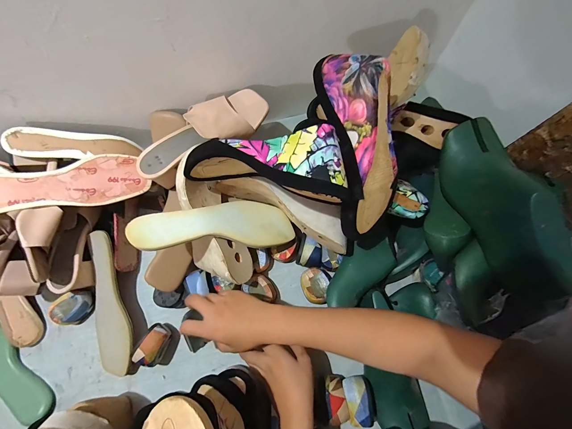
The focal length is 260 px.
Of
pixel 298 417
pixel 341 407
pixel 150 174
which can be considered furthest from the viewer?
pixel 150 174

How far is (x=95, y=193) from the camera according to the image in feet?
1.375

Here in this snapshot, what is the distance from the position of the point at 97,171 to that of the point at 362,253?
457 millimetres

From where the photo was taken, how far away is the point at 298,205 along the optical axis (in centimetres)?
40.3

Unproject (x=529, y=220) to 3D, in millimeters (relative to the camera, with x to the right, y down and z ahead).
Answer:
(253, 6, 268)

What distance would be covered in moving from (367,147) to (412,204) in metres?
0.125

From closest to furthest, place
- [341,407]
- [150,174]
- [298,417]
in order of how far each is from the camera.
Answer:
1. [298,417]
2. [341,407]
3. [150,174]

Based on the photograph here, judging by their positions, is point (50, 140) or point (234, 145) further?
point (50, 140)

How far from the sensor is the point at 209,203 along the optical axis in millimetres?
430

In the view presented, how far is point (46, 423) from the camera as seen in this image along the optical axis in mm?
311

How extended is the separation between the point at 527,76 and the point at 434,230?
0.257 m

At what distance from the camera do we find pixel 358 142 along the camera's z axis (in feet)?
1.016

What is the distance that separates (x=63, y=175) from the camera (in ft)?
1.340

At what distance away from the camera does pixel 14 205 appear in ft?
1.264

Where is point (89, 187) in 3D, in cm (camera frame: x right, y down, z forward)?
(-31.9, -4.3, 41.8)

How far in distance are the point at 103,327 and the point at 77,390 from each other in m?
0.108

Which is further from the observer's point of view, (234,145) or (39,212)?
(39,212)

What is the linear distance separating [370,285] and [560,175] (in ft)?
0.986

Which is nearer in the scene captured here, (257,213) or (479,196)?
(479,196)

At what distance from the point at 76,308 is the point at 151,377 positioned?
0.179 metres

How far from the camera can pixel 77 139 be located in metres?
0.437

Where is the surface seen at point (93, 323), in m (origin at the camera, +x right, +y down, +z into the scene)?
(-0.349, 0.198, 0.467)

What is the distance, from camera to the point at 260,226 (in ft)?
1.407
